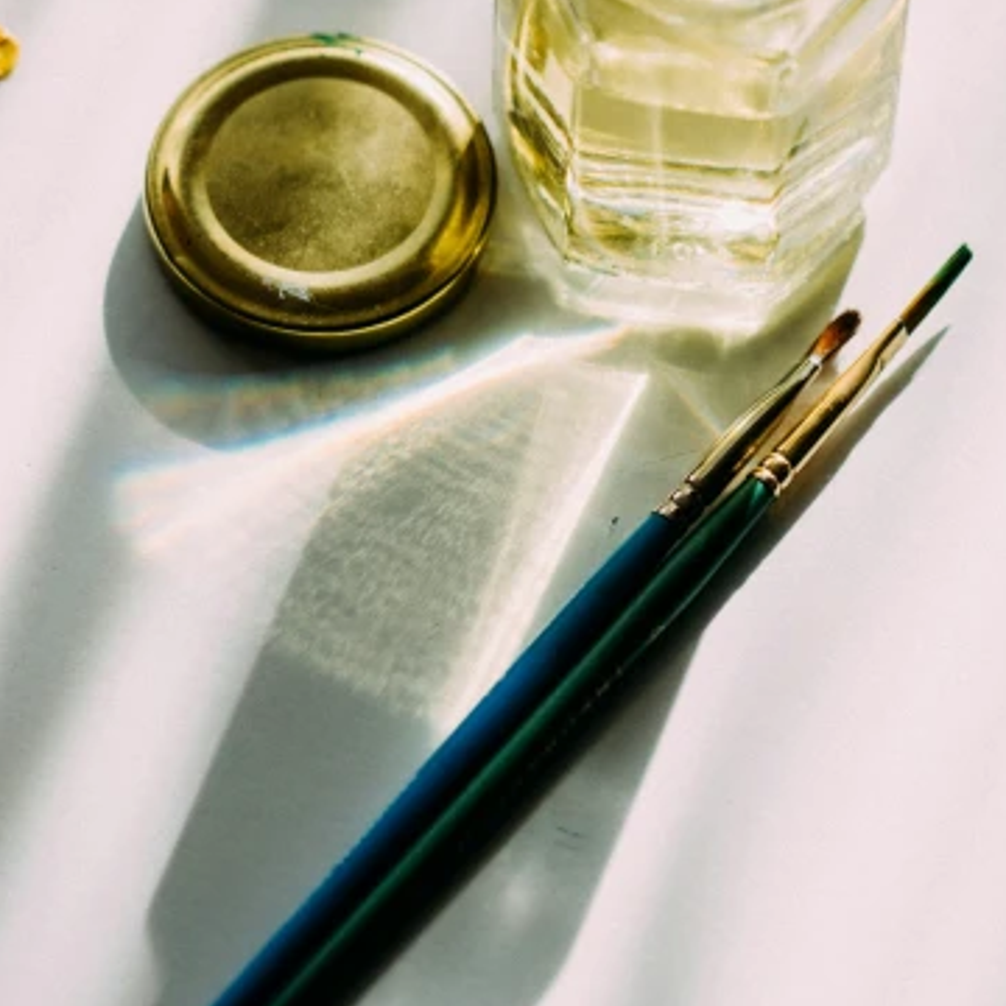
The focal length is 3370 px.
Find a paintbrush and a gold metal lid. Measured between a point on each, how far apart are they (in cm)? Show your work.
Paintbrush: pixel (445, 772), depth: about 46.0 cm
Gold metal lid: pixel (319, 191), depth: about 50.4 cm
Offset across the image: about 8.4 cm
Depth offset = 50.4 - 46.0 = 4.4 cm
Distance = sqrt(offset across the image^2 + depth offset^2) = sqrt(8.4^2 + 4.4^2) = 9.5 cm
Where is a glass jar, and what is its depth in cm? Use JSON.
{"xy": [702, 23], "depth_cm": 46.0}
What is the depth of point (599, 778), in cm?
47.4
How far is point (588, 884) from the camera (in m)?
0.468
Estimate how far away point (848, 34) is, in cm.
47.2
